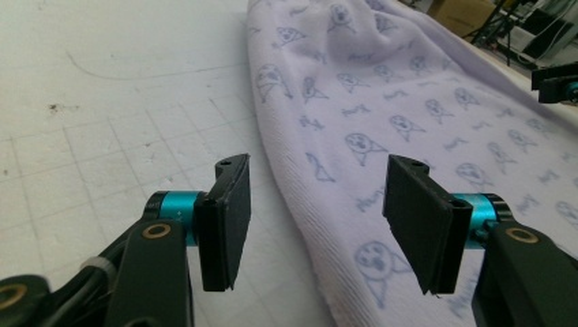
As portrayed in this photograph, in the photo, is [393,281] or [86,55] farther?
[86,55]

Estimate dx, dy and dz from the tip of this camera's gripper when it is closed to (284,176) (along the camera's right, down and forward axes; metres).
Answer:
(-0.012, -0.001, 0.027)

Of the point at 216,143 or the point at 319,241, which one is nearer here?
the point at 319,241

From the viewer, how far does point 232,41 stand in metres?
0.248

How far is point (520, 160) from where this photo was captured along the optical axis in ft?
0.808

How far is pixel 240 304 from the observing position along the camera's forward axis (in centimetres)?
11.2

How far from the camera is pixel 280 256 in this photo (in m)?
0.129

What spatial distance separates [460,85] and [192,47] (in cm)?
27.7

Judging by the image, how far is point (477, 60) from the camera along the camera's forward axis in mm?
342

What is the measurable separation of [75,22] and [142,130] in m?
0.120

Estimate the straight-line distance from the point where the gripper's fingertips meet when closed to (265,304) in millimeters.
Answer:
51

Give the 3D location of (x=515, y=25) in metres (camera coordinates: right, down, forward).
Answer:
(1.984, -1.212, 2.569)

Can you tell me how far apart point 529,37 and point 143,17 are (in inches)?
131.34

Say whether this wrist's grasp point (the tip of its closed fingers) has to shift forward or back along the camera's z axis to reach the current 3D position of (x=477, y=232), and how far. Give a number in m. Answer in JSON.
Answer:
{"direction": "back", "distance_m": 0.042}

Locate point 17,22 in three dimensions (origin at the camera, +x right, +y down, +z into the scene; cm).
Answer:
(-17.5, -9.1, 18.9)

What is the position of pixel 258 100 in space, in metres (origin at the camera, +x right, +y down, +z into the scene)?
(-0.019, -0.038, 0.179)

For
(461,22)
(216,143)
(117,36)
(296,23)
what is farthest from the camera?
(461,22)

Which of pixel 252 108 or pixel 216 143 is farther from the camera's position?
pixel 252 108

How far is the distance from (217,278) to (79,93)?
15.0cm

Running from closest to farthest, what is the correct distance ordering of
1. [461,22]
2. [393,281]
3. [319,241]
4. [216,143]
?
[319,241] < [393,281] < [216,143] < [461,22]

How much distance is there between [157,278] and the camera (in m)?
0.053

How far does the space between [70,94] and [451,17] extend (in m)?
2.938

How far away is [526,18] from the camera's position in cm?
269.0

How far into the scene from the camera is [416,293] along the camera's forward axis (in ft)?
0.444

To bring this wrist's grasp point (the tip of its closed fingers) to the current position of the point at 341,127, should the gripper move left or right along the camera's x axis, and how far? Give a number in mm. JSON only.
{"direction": "right", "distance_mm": 26}

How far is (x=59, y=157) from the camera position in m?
0.133

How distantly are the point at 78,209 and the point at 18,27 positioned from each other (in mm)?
150
